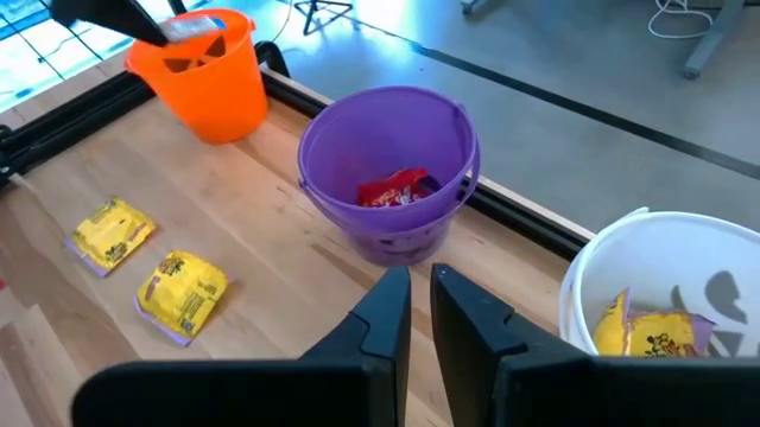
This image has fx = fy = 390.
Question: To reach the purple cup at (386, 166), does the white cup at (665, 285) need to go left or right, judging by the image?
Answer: left

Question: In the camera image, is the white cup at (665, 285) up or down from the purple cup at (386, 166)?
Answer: down

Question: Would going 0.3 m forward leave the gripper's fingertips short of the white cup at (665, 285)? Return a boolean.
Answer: false

